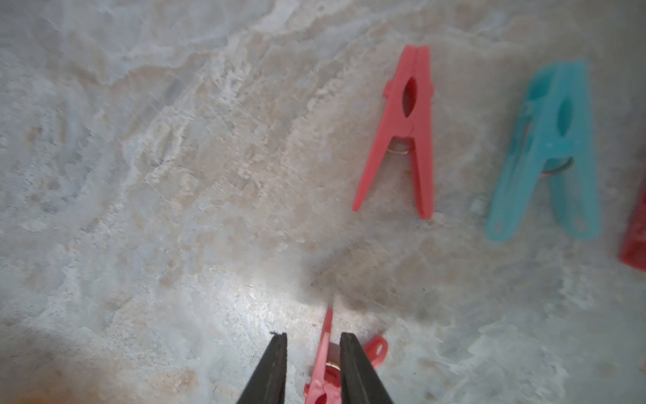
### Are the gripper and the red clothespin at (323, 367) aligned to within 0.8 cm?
No.

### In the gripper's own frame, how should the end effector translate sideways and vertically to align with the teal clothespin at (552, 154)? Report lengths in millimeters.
Right 77 mm; up 71 mm.

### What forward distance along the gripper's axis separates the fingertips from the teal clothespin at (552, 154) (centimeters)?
~1.2 cm.

